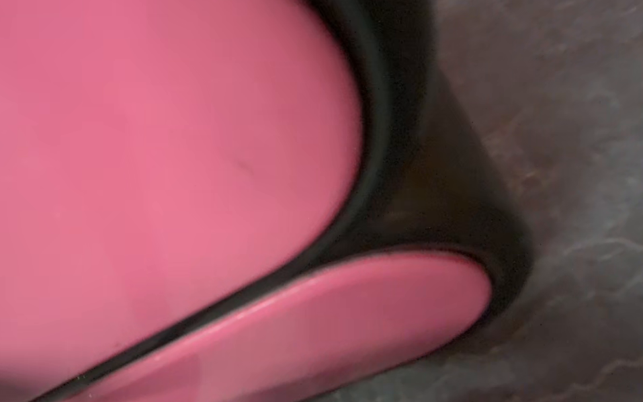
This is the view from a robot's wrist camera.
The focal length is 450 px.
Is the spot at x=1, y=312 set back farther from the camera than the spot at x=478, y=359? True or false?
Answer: false
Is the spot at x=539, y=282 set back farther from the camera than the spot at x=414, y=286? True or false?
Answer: true
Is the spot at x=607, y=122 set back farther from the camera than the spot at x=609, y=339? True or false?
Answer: true
